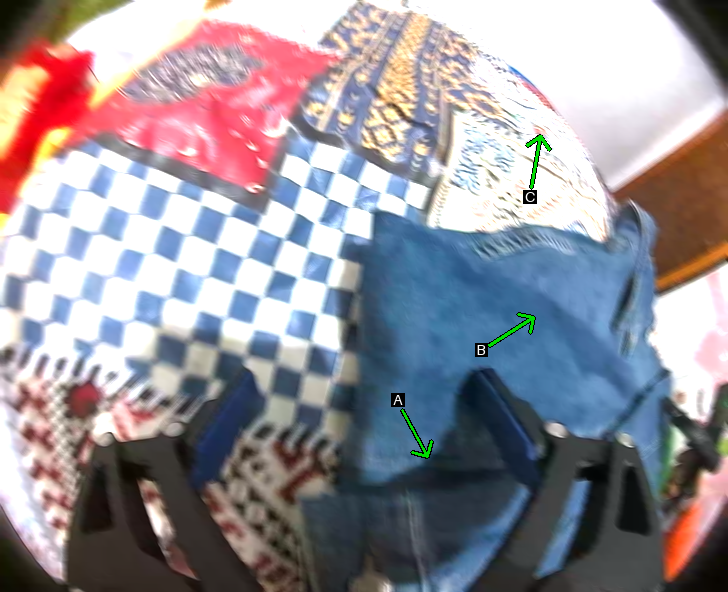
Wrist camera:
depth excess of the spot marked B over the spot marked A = 2.9 cm
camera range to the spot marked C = 18.3 cm
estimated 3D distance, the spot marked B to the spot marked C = 18.1 cm
